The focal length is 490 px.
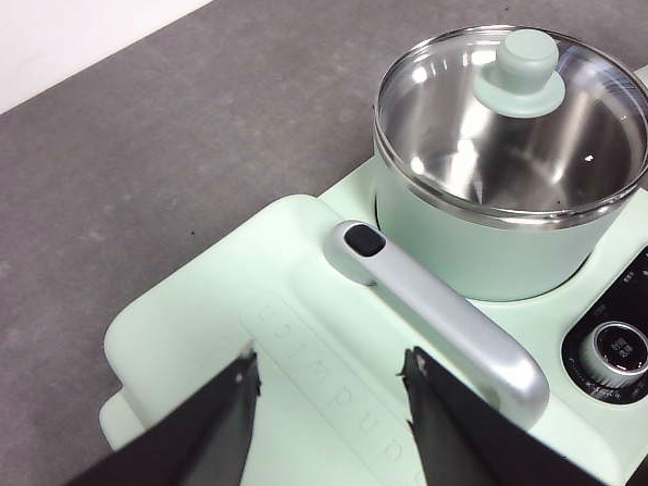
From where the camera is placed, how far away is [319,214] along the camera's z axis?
1.073 ft

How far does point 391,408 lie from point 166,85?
453 millimetres

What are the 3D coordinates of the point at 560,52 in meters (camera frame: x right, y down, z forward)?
(0.144, -0.116, 0.300)

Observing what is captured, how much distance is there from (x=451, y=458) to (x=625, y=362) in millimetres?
238

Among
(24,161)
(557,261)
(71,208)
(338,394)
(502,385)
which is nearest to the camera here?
(502,385)

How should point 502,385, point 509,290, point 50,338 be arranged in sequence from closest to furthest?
point 502,385 → point 509,290 → point 50,338

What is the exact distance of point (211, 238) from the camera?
1.426 ft

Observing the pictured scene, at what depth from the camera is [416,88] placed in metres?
0.310

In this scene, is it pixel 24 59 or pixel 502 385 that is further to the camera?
pixel 24 59

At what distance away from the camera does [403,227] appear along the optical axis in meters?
0.305

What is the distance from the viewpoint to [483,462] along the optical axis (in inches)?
2.87

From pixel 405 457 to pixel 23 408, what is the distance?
28.5cm

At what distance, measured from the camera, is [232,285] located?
0.302 m

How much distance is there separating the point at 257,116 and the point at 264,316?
0.291 meters

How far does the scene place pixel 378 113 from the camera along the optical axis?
293 millimetres

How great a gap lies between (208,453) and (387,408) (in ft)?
0.594

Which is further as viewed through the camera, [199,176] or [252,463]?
[199,176]

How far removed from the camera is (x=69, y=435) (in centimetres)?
34.8

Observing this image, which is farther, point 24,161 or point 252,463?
point 24,161

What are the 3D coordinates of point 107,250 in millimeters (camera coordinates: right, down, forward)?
(-189, 7, 436)

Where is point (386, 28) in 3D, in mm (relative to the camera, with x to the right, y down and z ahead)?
(74, -253, 585)

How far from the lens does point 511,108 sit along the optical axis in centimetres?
26.4

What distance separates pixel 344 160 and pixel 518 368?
29.3 cm
